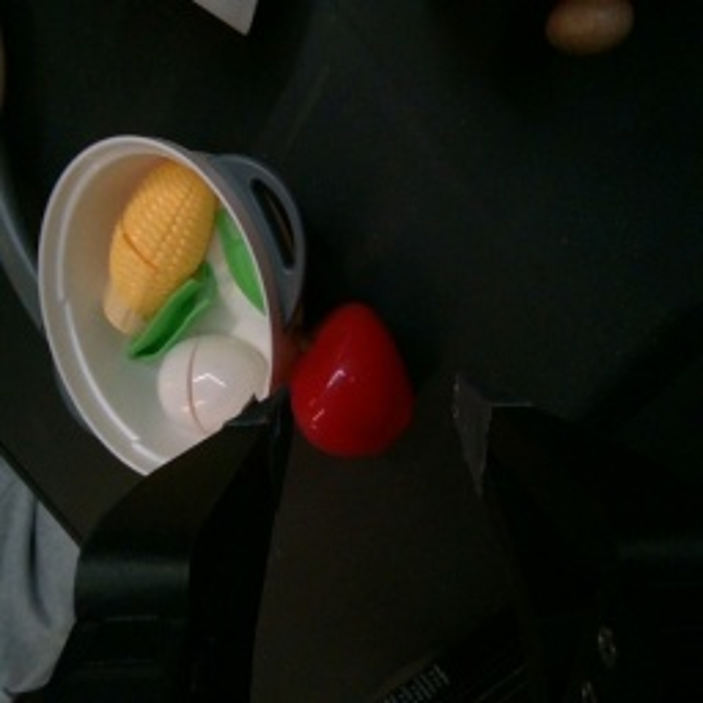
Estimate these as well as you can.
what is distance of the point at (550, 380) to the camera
approximately 20 centimetres
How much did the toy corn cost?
Can't tell from the photo
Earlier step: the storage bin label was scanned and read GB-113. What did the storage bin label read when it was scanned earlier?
The storage bin label read GB-113.
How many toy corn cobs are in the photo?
One
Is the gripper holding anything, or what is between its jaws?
A shiny red object is between the open jaws; it doesn't look gripped
